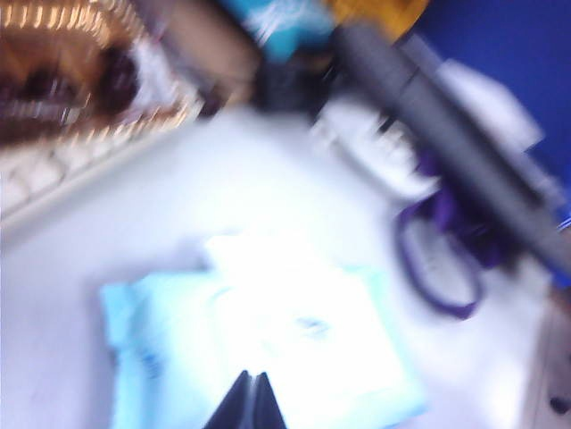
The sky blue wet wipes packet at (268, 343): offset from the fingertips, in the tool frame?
6 mm left; 102 mm down; 108 mm forward.
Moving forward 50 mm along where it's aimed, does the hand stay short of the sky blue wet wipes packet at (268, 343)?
Yes.
